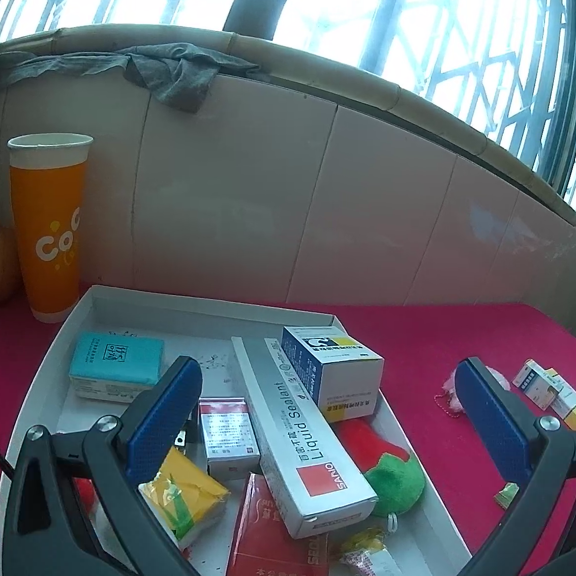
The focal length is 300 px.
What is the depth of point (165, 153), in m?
0.25
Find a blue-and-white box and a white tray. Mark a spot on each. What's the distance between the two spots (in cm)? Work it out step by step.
Blue-and-white box: pixel (335, 369), depth ≈ 19.1 cm
White tray: pixel (214, 303), depth ≈ 26.7 cm
Difference across the image ≈ 11.5 cm
Depth difference = 26.7 - 19.1 = 7.6 cm
Total distance = sqrt(difference across the image^2 + depth difference^2) = sqrt(11.5^2 + 7.6^2) = 13.8 cm
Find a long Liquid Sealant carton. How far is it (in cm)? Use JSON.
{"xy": [300, 423], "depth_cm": 16.7}
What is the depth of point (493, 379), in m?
0.09
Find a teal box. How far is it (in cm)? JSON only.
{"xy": [118, 362], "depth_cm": 17.2}
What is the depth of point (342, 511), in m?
0.11
